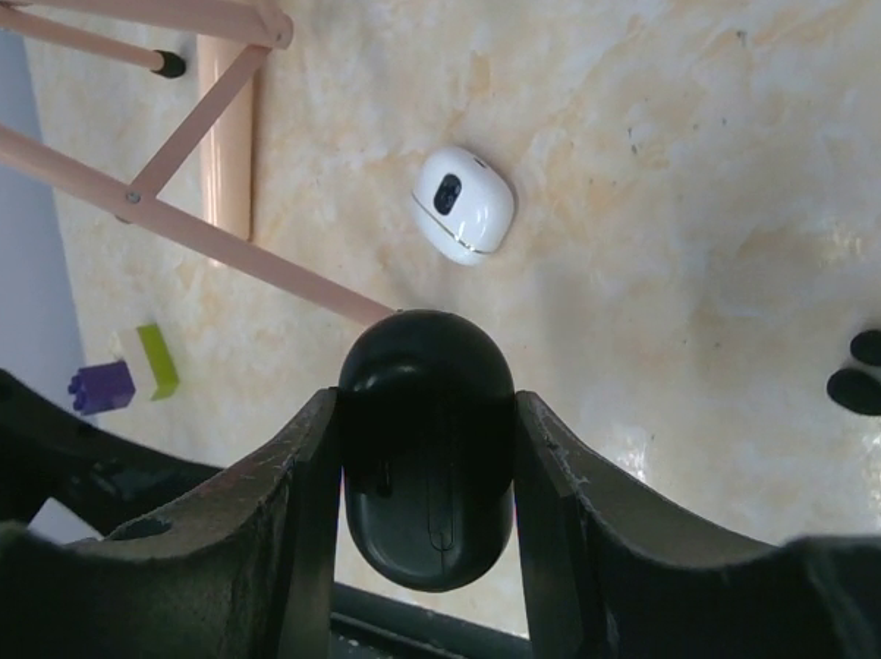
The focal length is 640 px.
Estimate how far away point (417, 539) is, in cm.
13.7
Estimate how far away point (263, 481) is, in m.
0.089
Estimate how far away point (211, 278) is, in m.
0.507
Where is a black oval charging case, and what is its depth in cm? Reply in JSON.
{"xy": [425, 387], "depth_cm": 12.9}
